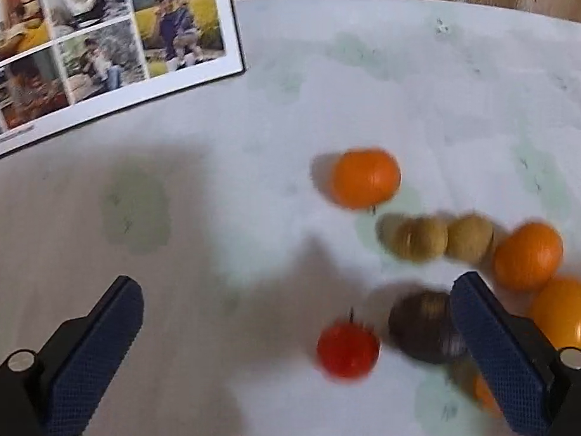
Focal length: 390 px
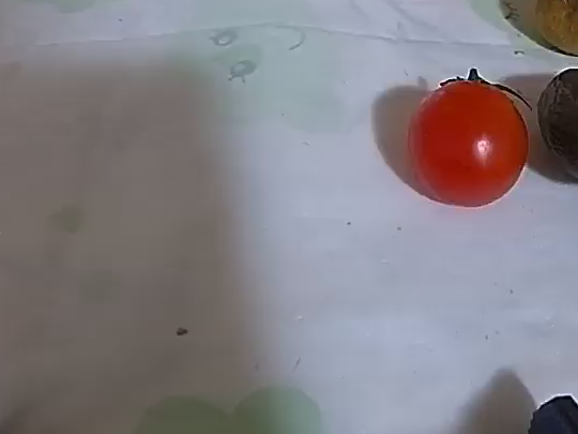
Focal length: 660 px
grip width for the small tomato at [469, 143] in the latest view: 2.6cm
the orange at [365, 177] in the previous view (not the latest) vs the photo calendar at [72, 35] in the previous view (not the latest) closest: the orange
